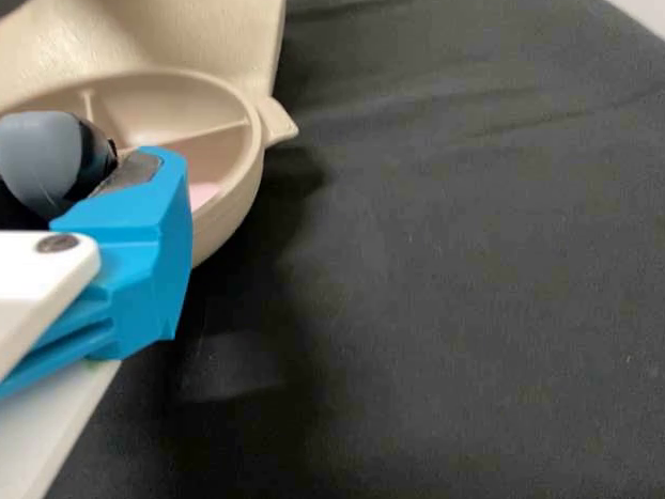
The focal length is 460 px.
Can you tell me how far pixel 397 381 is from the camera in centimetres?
18.4

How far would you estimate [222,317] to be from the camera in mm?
215

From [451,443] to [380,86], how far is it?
0.886 feet

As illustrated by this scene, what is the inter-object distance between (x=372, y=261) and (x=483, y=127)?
136 mm

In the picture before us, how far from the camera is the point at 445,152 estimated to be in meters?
0.285

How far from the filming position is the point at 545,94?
0.318 meters

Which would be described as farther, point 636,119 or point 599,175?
point 636,119

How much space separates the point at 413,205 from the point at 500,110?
0.368ft

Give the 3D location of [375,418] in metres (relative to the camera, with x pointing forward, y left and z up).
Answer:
(0.175, -0.016, -0.064)

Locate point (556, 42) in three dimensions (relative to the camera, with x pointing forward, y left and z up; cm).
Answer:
(36.9, -18.0, 16.7)

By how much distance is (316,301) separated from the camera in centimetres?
21.6

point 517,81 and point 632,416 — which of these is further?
point 517,81

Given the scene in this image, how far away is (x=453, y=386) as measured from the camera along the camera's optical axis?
0.180 m

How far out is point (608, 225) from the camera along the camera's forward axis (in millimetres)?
229

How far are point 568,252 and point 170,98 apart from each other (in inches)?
9.73

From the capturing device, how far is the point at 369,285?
0.219 meters

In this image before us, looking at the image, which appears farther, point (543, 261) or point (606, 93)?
point (606, 93)
